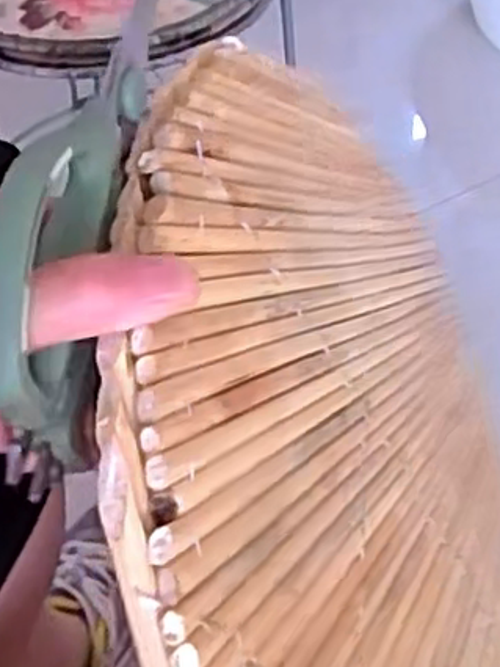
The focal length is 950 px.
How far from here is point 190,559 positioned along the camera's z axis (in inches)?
9.24

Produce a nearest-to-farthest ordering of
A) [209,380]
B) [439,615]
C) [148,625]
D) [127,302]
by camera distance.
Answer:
[148,625] < [127,302] < [209,380] < [439,615]

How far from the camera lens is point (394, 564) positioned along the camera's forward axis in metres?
0.375

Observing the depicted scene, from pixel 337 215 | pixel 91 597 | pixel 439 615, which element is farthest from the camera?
pixel 91 597

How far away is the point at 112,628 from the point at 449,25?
0.925m

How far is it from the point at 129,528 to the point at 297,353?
0.132 meters

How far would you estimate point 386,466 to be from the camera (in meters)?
0.406

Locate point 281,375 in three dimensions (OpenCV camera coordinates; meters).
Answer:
(0.011, 0.014, 0.331)

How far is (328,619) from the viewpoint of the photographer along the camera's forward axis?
0.975 ft

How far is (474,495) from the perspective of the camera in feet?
1.793

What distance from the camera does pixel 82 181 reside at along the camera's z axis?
0.281 metres

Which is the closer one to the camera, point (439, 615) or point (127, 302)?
point (127, 302)

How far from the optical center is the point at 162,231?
0.280m

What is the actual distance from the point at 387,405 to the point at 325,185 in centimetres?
10.9

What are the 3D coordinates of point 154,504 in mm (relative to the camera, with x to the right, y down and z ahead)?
(-22, 41, 239)

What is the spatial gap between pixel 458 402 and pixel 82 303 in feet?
1.259

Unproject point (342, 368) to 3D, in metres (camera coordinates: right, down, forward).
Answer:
(0.039, 0.014, 0.393)

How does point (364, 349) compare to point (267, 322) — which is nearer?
point (267, 322)

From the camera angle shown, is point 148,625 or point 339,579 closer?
point 148,625

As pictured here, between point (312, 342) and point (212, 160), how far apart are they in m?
0.084

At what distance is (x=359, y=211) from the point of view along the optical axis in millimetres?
501

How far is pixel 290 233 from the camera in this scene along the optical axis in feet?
1.252

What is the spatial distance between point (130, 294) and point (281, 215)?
0.139 m
